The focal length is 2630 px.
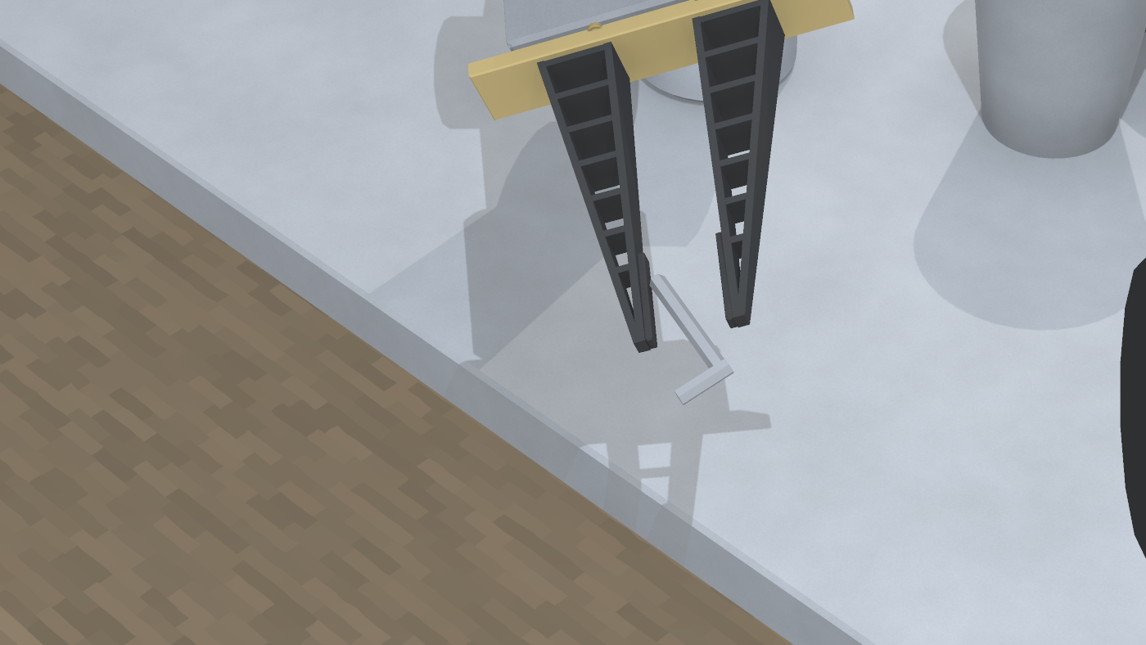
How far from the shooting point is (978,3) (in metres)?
1.096

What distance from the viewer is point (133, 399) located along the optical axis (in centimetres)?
201.9

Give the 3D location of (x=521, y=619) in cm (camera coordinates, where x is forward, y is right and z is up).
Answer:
(184.3, -3.6, -20.8)

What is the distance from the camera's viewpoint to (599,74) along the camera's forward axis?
31.63 inches

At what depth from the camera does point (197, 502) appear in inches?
76.23

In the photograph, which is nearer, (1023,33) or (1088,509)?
(1088,509)

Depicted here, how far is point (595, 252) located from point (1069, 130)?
0.208 meters

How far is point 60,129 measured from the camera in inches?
89.22

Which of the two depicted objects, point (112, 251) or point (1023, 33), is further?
point (112, 251)

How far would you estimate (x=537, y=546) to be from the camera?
1.893 meters

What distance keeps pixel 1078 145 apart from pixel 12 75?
0.486 metres

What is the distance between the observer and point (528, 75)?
80.6 centimetres

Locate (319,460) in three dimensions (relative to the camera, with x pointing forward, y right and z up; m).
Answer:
(1.964, -0.189, -0.103)

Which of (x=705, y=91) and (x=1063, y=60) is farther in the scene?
(x=1063, y=60)

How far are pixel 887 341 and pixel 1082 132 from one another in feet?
0.473

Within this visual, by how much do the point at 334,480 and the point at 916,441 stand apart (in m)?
0.996

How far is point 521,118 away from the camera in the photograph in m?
1.157
